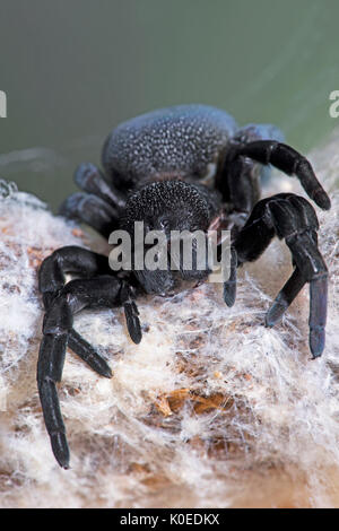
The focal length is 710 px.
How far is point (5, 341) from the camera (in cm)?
3.3
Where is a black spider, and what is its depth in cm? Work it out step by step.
Location: (176, 197)
Opposite edges: (37, 366), (288, 146)
Size in the image = √((288 − 37)² + (366 − 146)²) = 334 px
Physical size ≈ 1.8 cm
Depth = focal length × physical size / size in the image = 710 × 1.8 / 334 = 3.8 cm
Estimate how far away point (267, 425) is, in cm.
3.2
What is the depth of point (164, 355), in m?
0.03
